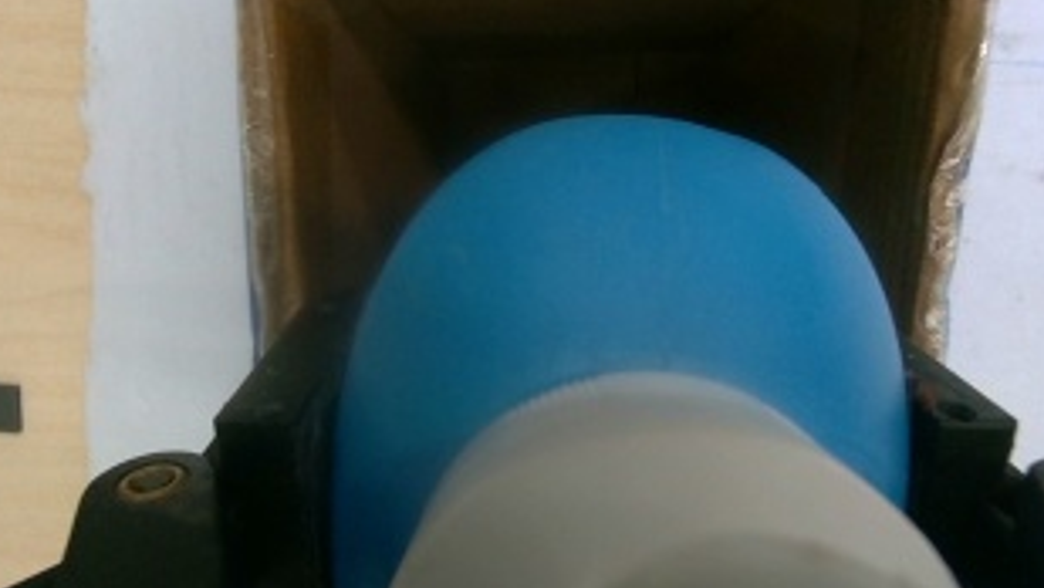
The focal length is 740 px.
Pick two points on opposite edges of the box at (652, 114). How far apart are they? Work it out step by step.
True span ≈ 10.0 cm
Edges: (248, 114), (974, 114)
Apparent span = 974 - 248 = 726 px
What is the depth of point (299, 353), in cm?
8.4
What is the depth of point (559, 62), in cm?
25.2
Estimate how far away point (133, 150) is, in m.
0.275
